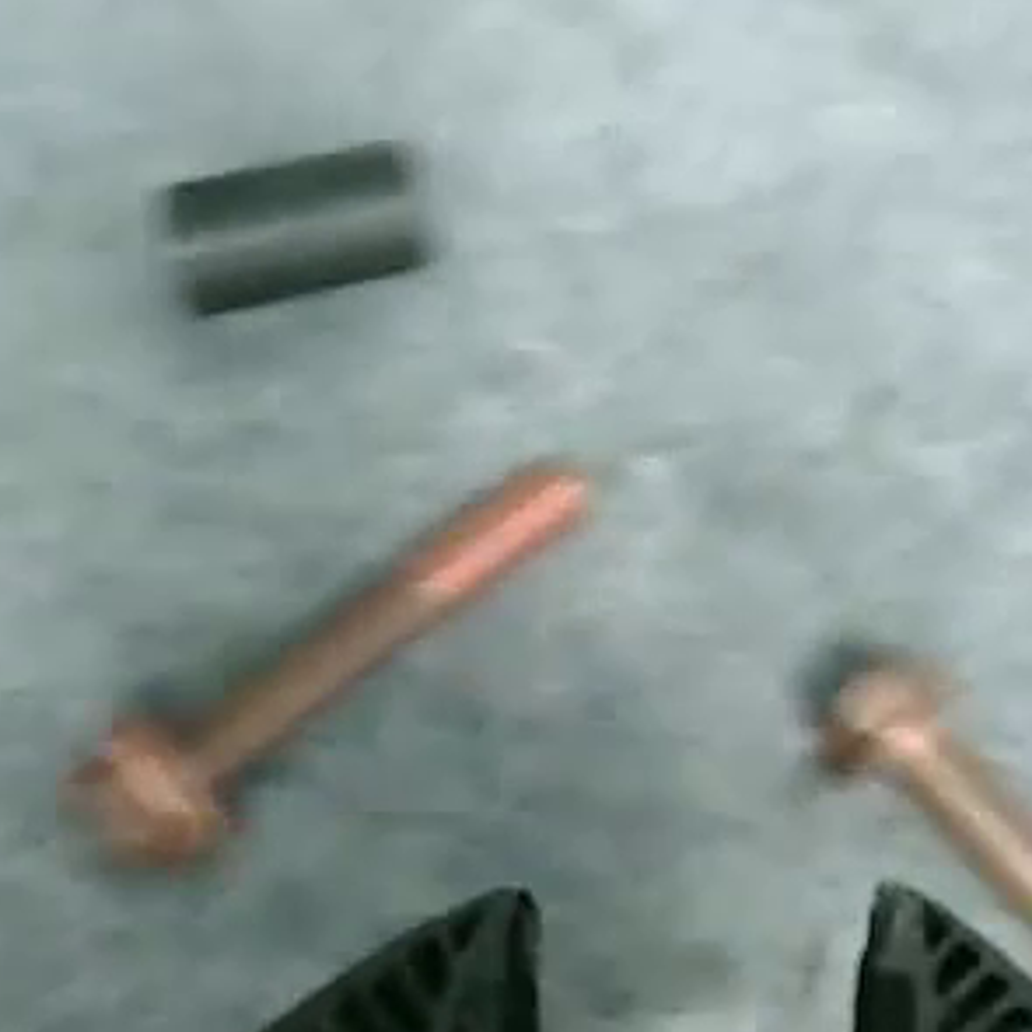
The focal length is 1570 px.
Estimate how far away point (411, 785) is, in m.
0.187
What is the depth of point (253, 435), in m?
0.204
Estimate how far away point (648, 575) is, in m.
0.205
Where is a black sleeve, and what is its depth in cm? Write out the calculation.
Location: (299, 225)
Edge pixels: (167, 254), (425, 202)
Size in pixels = √((425 - 167)² + (254 - 202)²) = 263 px
Real size ≈ 3.4 cm
Distance from the camera = focal length × real size / size in pixels = 1570 × 3.4 / 263 = 20.3 cm
